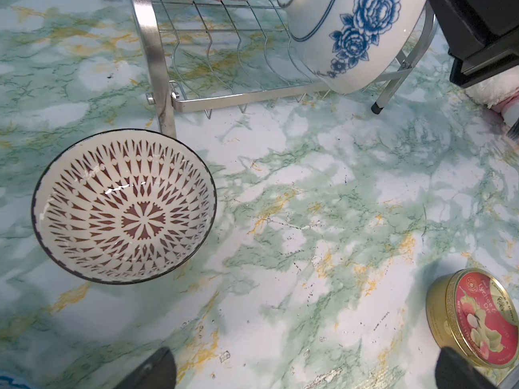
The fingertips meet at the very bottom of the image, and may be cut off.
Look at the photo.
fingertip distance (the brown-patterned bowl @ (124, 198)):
216 mm
